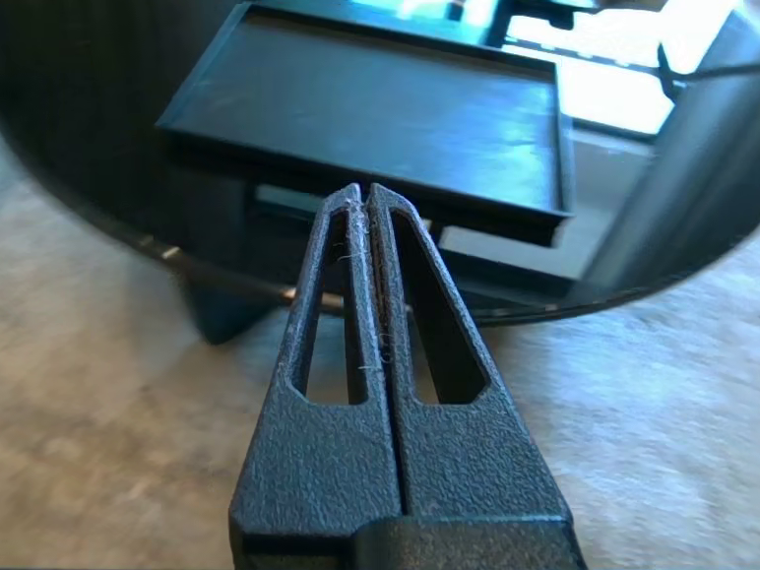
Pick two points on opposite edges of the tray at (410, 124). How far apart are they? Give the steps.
Actual span ≈ 37.5 cm
Endpoints: (186, 78), (570, 157)
Apparent span = √((570 - 186)² + (157 - 78)²) = 392 px
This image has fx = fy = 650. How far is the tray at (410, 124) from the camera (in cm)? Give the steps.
Distance from the camera = focal length · actual span / apparent span = 650 · 37.5 / 392 = 62.2 cm
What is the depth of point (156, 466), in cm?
81.7
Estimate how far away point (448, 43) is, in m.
0.709
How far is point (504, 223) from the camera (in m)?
0.557
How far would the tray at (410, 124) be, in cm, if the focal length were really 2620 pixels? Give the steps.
Distance from the camera = focal length · actual span / apparent span = 2620 · 37.5 / 392 = 250.6 cm
